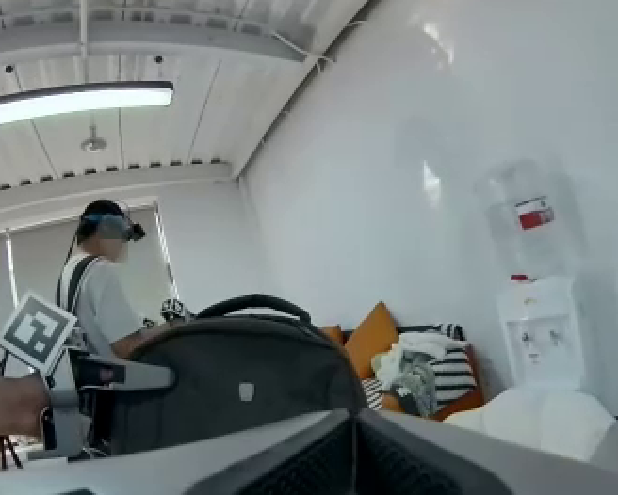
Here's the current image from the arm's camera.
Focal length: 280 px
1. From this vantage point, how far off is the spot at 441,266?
approximately 143.8 cm
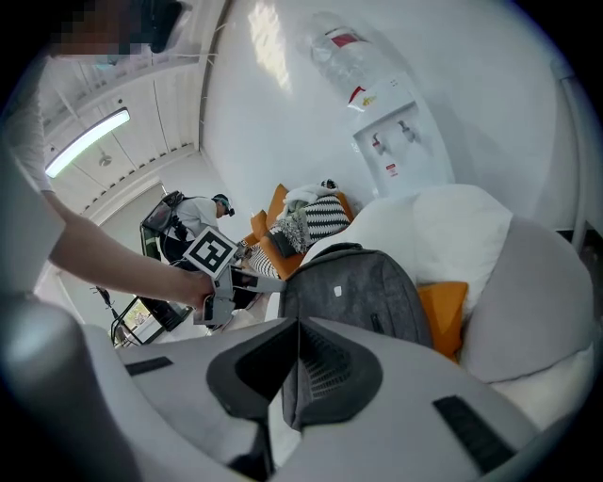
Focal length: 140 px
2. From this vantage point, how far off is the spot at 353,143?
approximately 43.7 cm
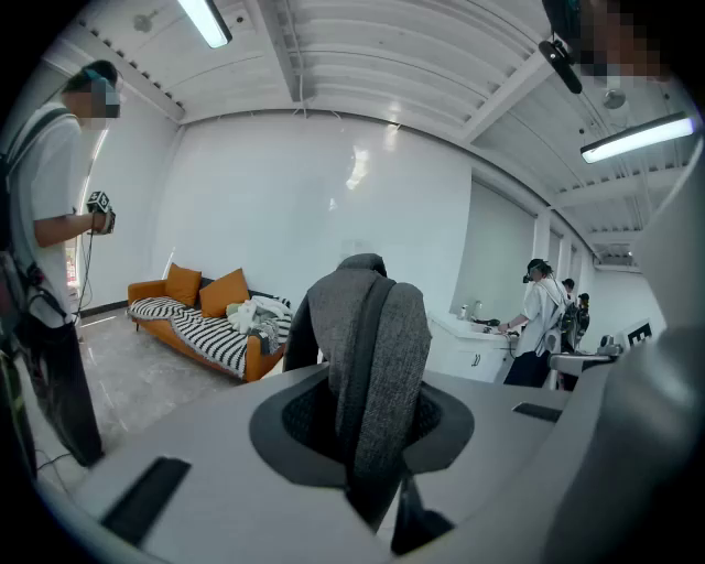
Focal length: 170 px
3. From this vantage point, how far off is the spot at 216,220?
approximately 141.1 cm
